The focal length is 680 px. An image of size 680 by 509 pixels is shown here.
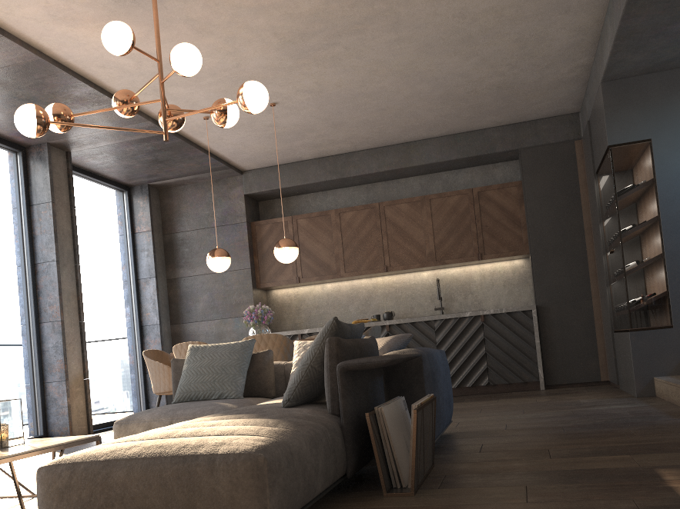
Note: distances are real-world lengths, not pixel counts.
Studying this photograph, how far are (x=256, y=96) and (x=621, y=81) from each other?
3602 mm

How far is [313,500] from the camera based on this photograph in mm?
2436

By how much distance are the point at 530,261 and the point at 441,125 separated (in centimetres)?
183

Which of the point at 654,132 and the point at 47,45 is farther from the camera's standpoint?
the point at 654,132

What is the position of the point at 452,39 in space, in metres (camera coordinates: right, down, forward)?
(0.91, -1.73, 5.72)

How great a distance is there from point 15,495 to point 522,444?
9.07 ft

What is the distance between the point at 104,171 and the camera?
26.5 feet

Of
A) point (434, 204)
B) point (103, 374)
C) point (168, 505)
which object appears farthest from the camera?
point (434, 204)

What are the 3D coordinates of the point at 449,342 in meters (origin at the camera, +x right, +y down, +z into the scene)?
(1.26, 1.02, 7.82)

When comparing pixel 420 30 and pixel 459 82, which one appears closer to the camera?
pixel 420 30

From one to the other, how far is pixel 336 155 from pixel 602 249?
3330mm

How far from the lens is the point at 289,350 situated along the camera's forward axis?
5.58m

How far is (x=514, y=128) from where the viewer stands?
8.01m

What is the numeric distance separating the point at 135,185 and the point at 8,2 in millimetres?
4371

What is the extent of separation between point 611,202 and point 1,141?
576cm

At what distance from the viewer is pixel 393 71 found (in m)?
6.24

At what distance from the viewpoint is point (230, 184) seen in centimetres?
884

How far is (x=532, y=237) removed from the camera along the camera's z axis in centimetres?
779

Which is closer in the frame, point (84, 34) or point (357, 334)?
point (357, 334)

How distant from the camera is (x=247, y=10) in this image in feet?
16.2

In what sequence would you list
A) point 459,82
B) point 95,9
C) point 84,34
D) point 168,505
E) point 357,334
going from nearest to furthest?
1. point 168,505
2. point 357,334
3. point 95,9
4. point 84,34
5. point 459,82

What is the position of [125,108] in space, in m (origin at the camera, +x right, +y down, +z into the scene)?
(-1.38, -0.93, 4.46)

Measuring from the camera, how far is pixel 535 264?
774 centimetres
